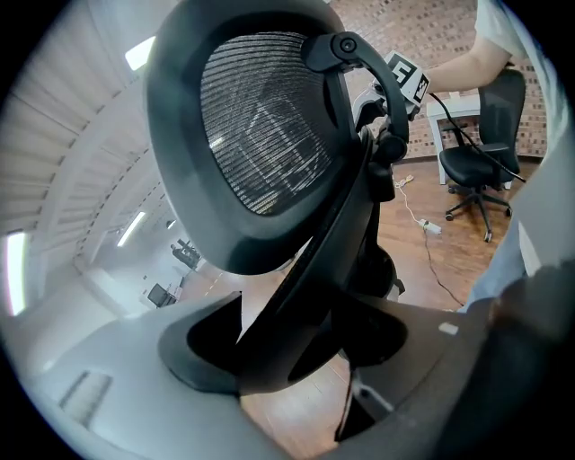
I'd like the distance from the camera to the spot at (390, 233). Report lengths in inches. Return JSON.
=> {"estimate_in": 45.5}
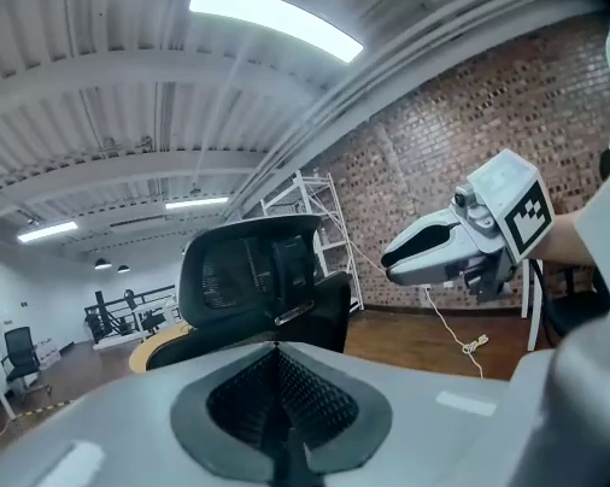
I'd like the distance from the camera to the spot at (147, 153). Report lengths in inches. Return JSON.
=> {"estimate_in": 77.2}
